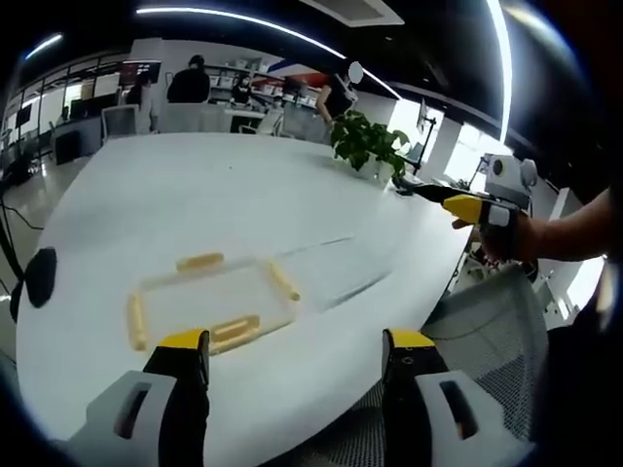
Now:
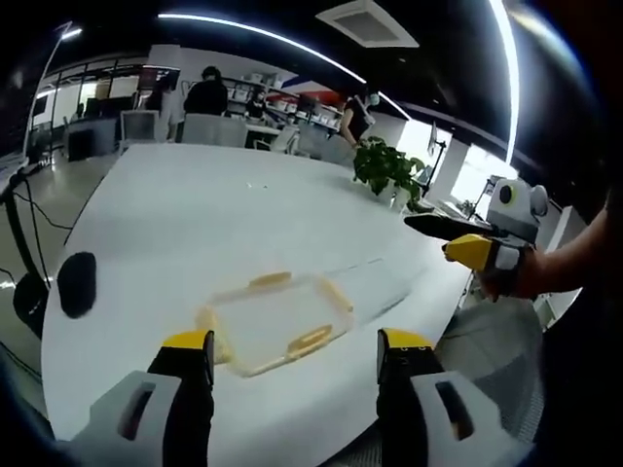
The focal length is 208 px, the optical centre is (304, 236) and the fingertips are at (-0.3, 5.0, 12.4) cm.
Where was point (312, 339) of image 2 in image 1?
[229, 331]
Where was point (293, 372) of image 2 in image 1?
[221, 366]
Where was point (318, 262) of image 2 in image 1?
[281, 242]
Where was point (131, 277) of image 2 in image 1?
[87, 267]
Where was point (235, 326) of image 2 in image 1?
[159, 314]
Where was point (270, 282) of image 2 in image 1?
[200, 265]
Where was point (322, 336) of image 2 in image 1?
[245, 328]
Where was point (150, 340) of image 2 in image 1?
[99, 327]
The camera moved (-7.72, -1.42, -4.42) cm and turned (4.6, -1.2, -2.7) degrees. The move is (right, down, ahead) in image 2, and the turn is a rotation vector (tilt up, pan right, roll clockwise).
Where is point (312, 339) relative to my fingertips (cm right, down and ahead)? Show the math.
Same point in image 1: (229, 331)
Lens distortion: too large to triangulate
Estimated depth ≈ 20.2 cm
Right of the camera ≈ 0.9 cm
Down from the camera ≈ 11.0 cm
Offset = (right, down, depth) - fingertips = (0.9, 11.0, 20.2) - (-0.3, 5.0, 12.4) = (1.2, 6.0, 7.8) cm
If I closed now, would that point be between the fingertips? no
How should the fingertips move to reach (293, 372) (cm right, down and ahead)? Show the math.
Same point in image 1: (221, 366)
Lens distortion: too large to triangulate
Estimated depth ≈ 18.9 cm
Right of the camera ≈ -1.2 cm
Down from the camera ≈ 14.7 cm
Offset = (right, down, depth) - fingertips = (-1.2, 14.7, 18.9) - (-0.3, 5.0, 12.4) = (-0.9, 9.7, 6.5) cm
If I closed now, would that point be between the fingertips? no
